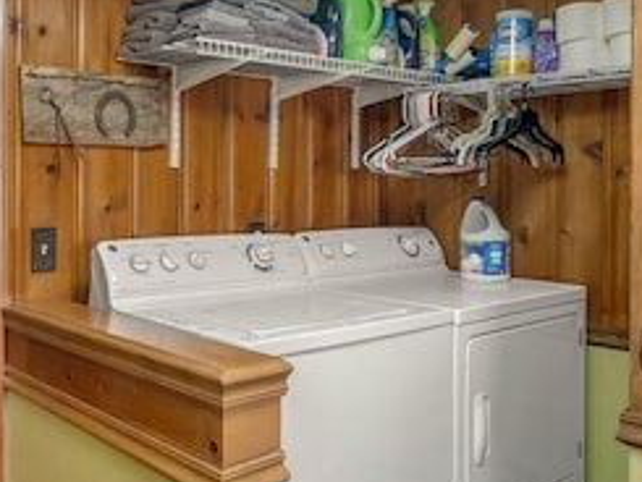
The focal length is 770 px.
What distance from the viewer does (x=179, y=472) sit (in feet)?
4.60

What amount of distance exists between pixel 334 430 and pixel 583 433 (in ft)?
3.67

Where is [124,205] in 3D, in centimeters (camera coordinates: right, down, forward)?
(-57, -10, 220)

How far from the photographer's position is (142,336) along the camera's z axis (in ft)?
5.18

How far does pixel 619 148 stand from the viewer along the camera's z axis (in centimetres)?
241

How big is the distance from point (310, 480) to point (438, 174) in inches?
51.9

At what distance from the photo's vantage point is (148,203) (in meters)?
2.25

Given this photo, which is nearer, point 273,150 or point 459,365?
point 459,365

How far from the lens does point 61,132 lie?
2026 millimetres

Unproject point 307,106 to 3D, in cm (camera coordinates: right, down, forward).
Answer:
(-5, -48, 270)

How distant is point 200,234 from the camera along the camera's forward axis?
2.37 metres

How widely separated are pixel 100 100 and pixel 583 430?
173 centimetres

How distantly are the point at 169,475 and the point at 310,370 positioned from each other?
13.7 inches

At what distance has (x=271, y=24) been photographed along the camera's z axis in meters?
2.05

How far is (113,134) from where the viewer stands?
213cm

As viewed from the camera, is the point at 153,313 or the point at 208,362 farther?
the point at 153,313

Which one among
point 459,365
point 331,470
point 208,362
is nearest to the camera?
point 208,362

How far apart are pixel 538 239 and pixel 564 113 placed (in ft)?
1.36

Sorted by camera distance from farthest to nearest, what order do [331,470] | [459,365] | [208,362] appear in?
[459,365] > [331,470] > [208,362]

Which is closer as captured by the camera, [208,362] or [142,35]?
[208,362]

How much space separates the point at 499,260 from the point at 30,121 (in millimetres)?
1455

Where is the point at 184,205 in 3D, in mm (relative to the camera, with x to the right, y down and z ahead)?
(-425, -111, 2343)

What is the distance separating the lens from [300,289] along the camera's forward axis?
7.38ft
